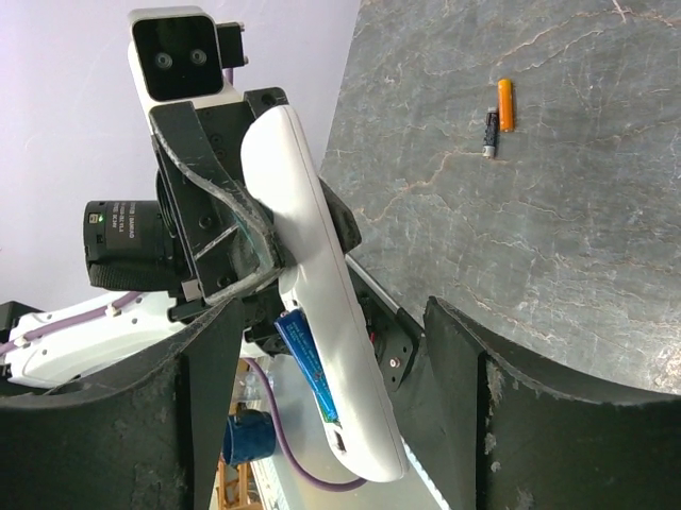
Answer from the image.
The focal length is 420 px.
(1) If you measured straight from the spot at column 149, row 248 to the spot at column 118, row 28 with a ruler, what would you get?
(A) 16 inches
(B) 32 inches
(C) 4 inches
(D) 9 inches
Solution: A
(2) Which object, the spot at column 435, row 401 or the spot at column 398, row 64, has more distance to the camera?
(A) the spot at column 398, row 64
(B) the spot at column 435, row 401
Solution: A
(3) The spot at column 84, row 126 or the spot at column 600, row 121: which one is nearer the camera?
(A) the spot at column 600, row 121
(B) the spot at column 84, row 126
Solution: A
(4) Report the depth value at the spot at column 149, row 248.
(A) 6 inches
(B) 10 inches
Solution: B
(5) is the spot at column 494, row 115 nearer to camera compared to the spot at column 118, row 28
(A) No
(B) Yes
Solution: B
